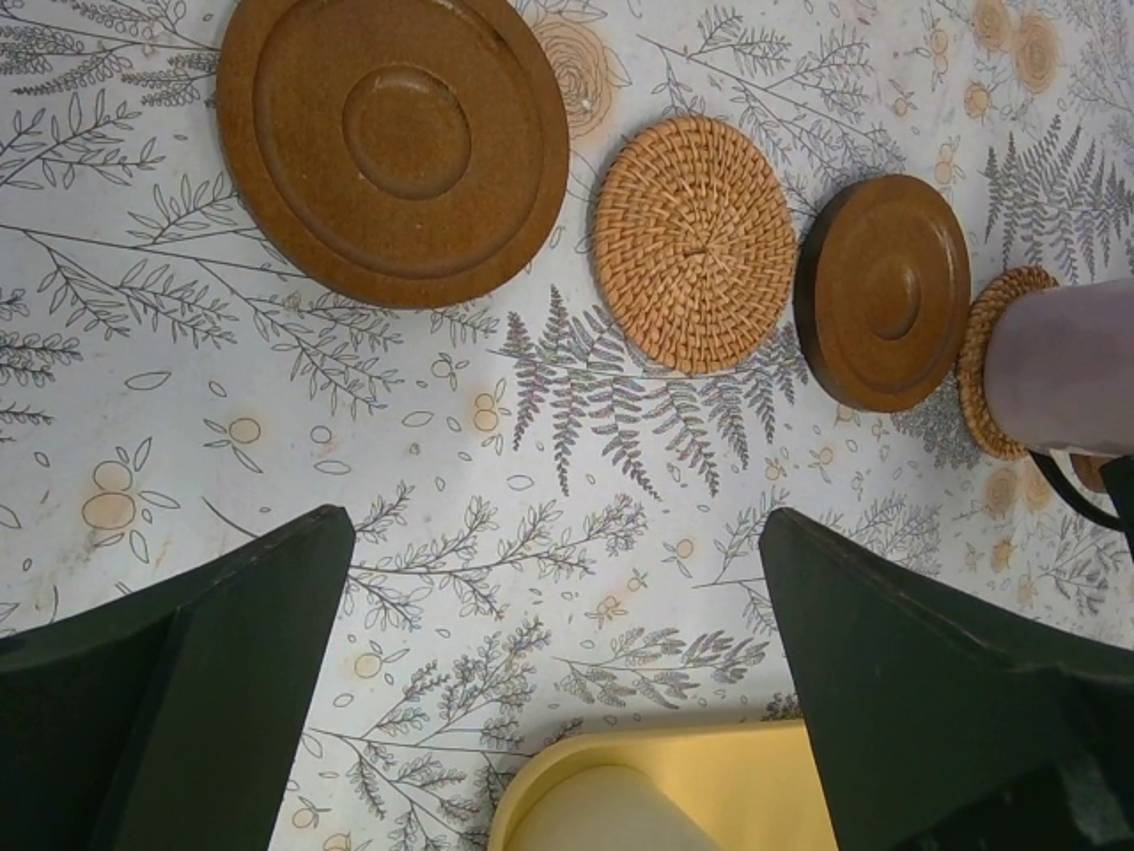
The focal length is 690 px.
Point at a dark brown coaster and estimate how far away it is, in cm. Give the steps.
Pixel: (883, 284)
Opposite edges: (882, 178), (882, 410)
Apparent size = 410 - 178 = 232 px
Actual size ≈ 10.5 cm
Distance = focal length · actual size / apparent size = 690 · 10.5 / 232 = 31.2 cm
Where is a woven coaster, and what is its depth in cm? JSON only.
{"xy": [1030, 279], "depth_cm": 37.9}
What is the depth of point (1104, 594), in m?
0.464
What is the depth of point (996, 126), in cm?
35.6
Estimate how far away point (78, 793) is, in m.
0.068
